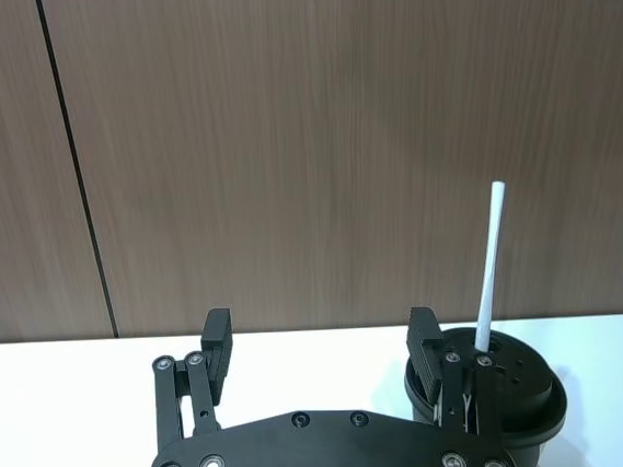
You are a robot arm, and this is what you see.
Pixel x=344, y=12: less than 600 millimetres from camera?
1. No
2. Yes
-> 2
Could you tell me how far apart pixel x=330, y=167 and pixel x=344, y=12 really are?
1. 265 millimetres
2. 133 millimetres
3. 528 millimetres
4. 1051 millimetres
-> 2
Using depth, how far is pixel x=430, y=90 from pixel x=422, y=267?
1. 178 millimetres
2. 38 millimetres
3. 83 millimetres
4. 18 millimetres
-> 1
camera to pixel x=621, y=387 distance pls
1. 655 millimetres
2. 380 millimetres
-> 2
